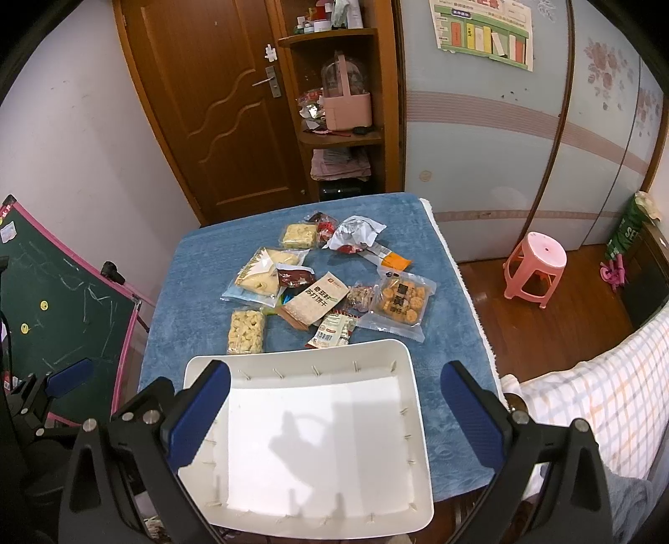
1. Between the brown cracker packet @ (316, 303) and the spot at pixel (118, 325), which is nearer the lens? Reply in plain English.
The brown cracker packet @ (316, 303) is the nearer one.
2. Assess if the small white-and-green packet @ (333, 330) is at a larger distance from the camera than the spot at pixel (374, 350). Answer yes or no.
Yes
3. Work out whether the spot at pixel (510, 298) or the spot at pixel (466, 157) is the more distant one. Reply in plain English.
The more distant is the spot at pixel (510, 298).
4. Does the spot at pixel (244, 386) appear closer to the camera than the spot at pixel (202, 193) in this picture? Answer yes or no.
Yes
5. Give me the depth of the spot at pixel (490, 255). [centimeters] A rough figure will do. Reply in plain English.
It's about 127 cm away.
